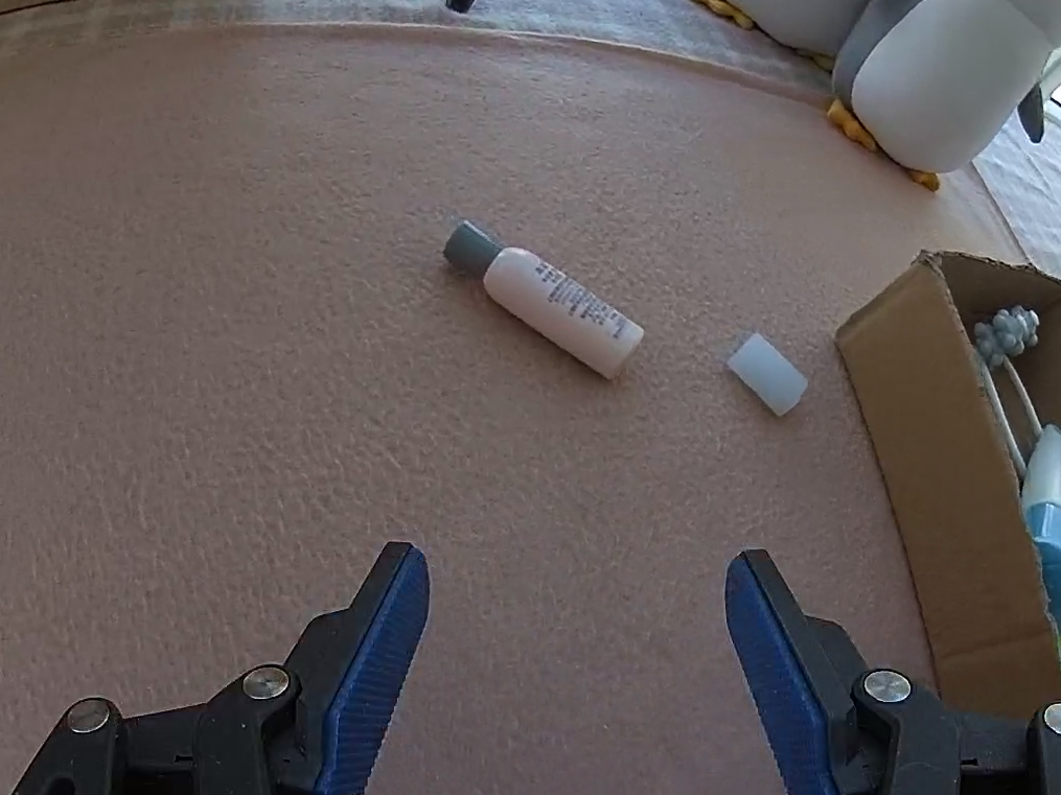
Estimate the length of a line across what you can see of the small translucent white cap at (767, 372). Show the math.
Actual size ~ 3.1 cm
Opposite edges: (740, 345), (797, 402)
Size in pixels = sqrt((797 - 740)**2 + (402 - 345)**2) = 81 px
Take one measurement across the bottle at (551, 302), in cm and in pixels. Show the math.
Actual size ~ 7.1 cm
Opposite edges: (453, 234), (628, 356)
Size in pixels = sqrt((628 - 453)**2 + (356 - 234)**2) = 213 px
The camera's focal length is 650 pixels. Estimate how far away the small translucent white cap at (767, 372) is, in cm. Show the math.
Depth = focal length * actual size / size in pixels = 650 * 3.1 / 81 = 24.9 cm
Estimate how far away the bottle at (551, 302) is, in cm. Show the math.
Depth = focal length * actual size / size in pixels = 650 * 7.1 / 213 = 21.7 cm
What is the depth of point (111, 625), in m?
0.129
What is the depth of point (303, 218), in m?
0.207
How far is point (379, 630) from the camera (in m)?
0.091
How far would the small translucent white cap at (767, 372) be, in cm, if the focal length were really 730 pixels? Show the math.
Depth = focal length * actual size / size in pixels = 730 * 3.1 / 81 = 27.9 cm
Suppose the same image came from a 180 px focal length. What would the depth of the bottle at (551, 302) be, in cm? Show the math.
Depth = focal length * actual size / size in pixels = 180 * 7.1 / 213 = 6.0 cm
